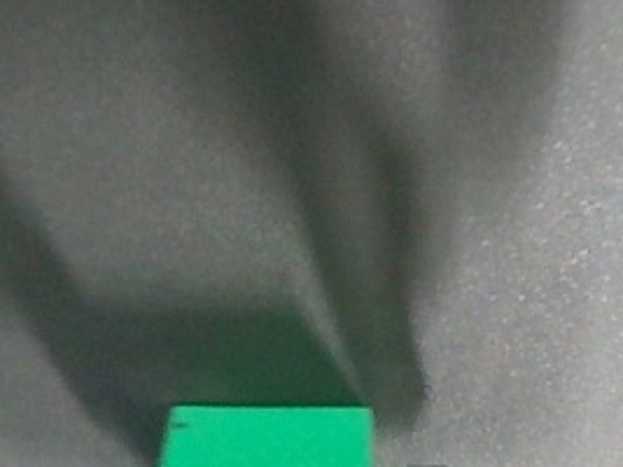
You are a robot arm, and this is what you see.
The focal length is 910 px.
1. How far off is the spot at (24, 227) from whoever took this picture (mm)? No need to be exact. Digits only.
136
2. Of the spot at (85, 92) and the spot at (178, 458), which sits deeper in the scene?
spot at (178, 458)
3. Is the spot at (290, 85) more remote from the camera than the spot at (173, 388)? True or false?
False
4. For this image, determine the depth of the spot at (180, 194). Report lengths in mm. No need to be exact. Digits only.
131
